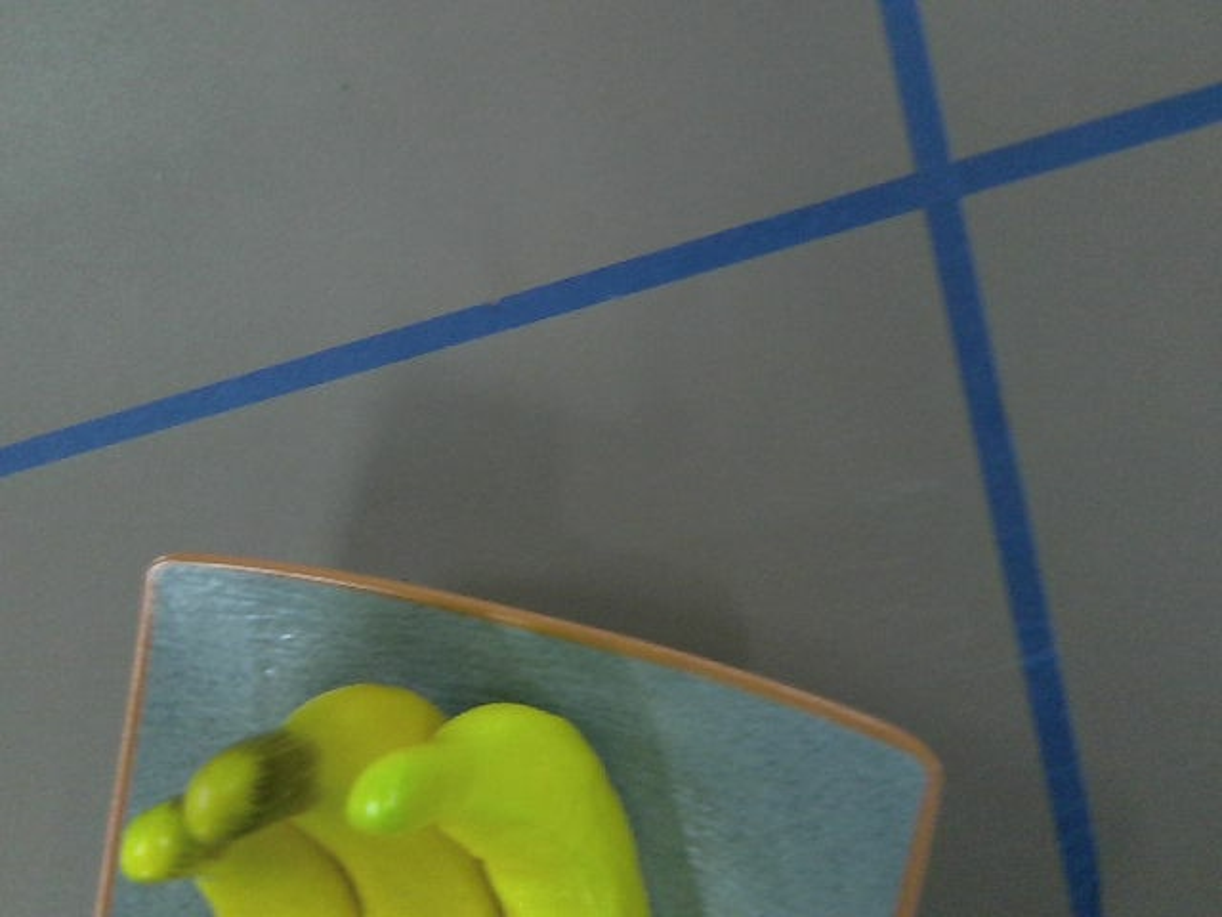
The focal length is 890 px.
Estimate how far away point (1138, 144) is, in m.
0.243
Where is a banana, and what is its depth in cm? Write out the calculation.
Position in the image: (506, 778)
Edge pixels: (487, 872), (574, 727)
Span in pixels = sqrt((574 - 487)^2 + (872 - 727)^2) = 169 px
True span: about 3.9 cm
Distance from the camera = focal length * true span / span in pixels = 890 * 3.9 / 169 = 20.5 cm
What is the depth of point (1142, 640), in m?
0.252
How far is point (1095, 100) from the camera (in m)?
0.244
